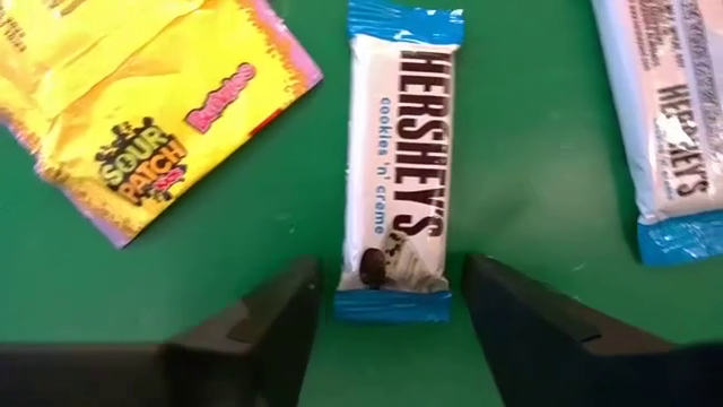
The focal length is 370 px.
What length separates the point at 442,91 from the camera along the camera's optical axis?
0.10 meters

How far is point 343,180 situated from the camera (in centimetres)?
10.8

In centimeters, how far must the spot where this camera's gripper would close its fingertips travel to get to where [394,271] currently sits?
0.6

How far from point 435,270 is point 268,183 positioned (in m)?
0.06

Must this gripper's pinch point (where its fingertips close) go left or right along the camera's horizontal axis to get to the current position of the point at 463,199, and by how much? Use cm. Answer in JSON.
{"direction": "right", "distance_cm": 2.0}

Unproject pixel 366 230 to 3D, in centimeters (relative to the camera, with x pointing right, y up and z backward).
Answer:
(0.1, -0.6, -10.1)

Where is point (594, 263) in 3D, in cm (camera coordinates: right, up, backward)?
(7.0, -1.7, -11.0)

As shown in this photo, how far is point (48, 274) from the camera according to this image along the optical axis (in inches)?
4.24

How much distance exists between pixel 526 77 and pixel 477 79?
0.049 feet

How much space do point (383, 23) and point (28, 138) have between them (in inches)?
4.14

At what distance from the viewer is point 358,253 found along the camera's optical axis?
10.3 cm

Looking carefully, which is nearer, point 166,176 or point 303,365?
point 303,365

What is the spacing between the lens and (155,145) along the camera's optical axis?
102mm

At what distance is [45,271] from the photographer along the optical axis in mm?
108

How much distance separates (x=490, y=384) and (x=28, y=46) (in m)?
0.16

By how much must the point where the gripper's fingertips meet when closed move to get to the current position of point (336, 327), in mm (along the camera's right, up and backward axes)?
(-18, -17, 0)

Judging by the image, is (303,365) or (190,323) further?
(190,323)

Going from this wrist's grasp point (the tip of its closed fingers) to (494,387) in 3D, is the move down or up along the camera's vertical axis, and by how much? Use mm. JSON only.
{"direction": "down", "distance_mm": 36}

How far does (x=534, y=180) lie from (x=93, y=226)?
0.13 metres

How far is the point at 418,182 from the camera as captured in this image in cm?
10.0

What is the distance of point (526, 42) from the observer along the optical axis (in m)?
0.11

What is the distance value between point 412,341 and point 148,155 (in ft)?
0.31

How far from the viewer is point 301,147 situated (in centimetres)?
10.8

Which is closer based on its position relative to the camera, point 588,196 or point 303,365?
point 303,365

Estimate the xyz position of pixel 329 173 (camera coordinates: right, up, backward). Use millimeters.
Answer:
(-10, 10, -108)
